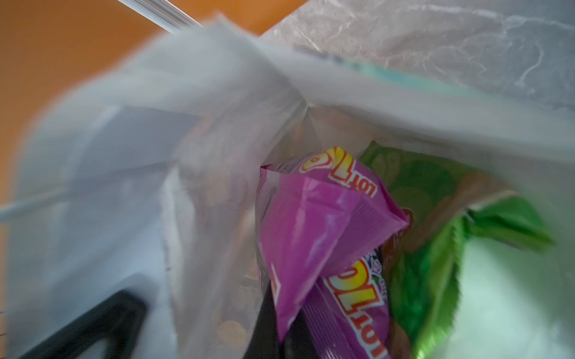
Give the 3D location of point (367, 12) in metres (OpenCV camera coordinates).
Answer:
(0.146, -0.260, 0.342)

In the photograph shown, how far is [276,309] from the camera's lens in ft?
0.23

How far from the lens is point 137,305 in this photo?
9.2cm

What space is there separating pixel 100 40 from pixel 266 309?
61.5cm

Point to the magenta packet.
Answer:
(311,223)

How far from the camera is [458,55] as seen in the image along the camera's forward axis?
0.25 metres

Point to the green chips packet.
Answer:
[435, 248]

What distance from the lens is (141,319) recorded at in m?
0.09

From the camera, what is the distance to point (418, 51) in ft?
0.91

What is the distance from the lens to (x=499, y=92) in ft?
0.71

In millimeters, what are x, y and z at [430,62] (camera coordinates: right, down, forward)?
(198, -139, 266)

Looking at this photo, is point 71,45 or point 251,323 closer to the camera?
point 251,323

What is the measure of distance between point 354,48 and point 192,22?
0.46 meters

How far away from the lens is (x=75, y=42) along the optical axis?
40.6 centimetres

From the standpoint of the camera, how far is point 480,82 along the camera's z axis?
8.97 inches

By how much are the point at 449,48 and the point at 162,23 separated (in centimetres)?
61.9

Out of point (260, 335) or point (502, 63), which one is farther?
point (502, 63)

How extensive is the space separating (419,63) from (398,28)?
70 millimetres

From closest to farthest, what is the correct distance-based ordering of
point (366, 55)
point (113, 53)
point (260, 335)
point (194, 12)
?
point (260, 335), point (366, 55), point (113, 53), point (194, 12)
